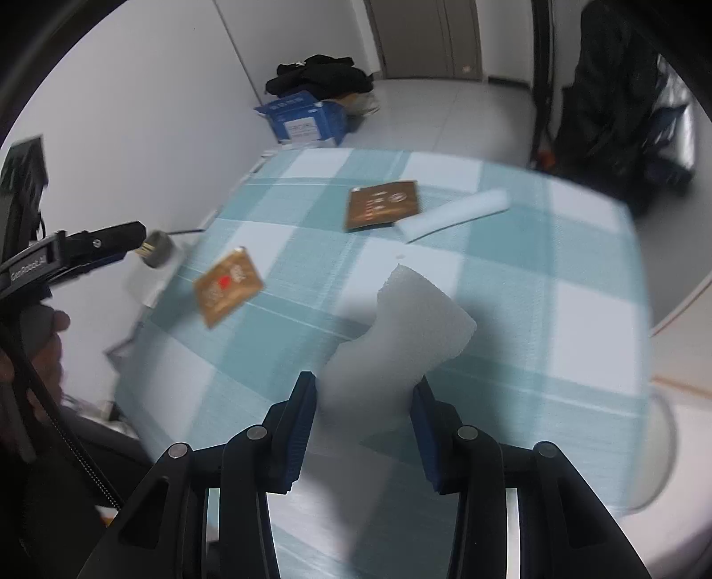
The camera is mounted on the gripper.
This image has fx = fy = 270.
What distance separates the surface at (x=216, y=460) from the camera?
Approximately 6.5 cm
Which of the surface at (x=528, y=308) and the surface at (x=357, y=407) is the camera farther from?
The surface at (x=528, y=308)
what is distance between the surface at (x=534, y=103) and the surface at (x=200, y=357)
Approximately 206.8 cm
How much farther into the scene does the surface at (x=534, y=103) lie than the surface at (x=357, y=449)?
Approximately 99.8 cm
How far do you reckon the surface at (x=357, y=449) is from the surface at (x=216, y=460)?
Approximately 8.6 cm
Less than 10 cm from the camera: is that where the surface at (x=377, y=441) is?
No
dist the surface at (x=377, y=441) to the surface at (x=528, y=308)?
Approximately 12.0 cm
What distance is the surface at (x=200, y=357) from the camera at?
Approximately 18.4 cm
